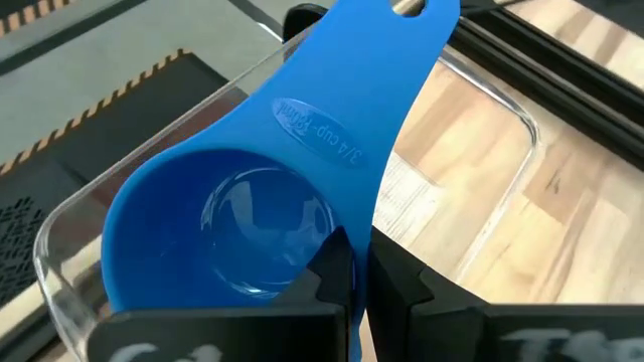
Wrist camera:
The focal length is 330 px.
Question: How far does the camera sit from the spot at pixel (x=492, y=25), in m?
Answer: It's about 0.34 m away.

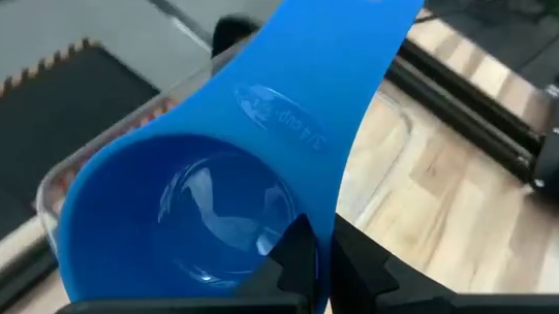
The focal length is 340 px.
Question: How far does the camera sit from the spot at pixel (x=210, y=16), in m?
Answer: It's about 1.54 m away.

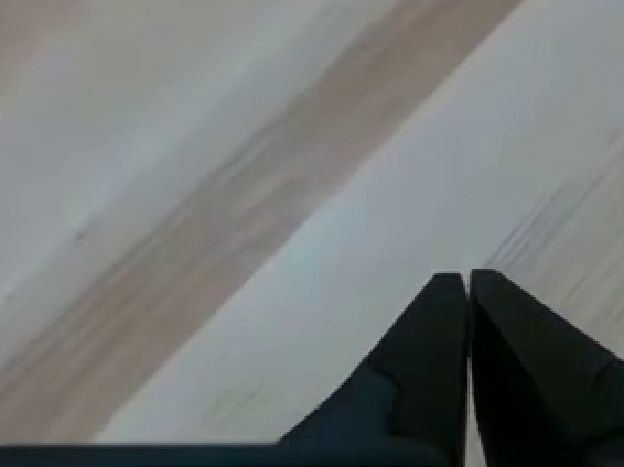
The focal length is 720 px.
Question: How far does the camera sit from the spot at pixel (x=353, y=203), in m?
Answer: It's about 0.20 m away.

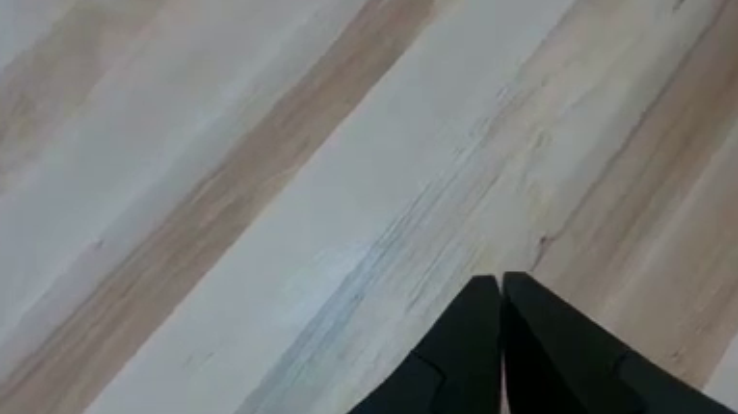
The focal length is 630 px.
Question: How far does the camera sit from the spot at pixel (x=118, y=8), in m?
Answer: It's about 0.29 m away.

